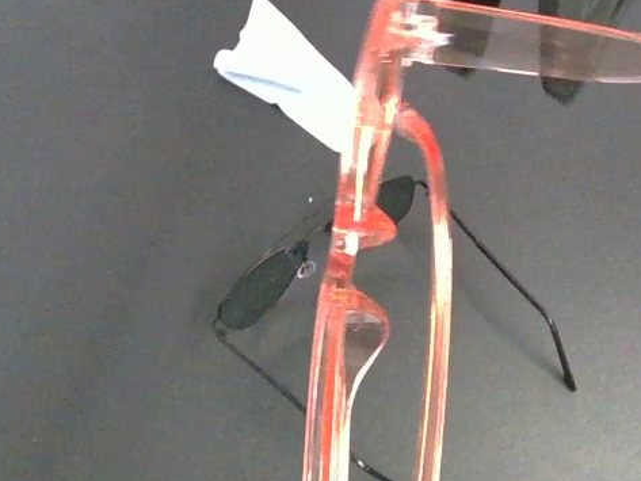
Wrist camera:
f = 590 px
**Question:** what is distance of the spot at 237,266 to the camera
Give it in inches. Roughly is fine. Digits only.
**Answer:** 15

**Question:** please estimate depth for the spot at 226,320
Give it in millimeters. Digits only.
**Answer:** 329

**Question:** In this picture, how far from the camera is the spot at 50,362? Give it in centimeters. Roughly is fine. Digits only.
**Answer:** 36

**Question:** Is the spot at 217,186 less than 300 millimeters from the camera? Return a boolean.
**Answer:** false

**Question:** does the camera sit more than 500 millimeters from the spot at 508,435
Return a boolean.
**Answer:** false

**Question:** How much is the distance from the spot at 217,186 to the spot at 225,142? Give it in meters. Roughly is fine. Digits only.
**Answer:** 0.04

